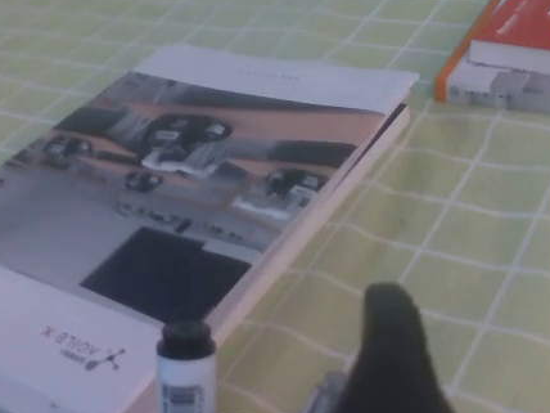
Of point <372, 156> and point <468, 366>, the camera is farther from point <372, 156>.
In this image, the depth of point <458, 346> is roughly 350 mm.
Of point <229, 36> and point <483, 216>, the one in front from the camera's view is point <483, 216>.
From the viewpoint of this photo, point <157, 306> is 365 mm away.
From the lens, point <310, 30> is about 625 mm away.
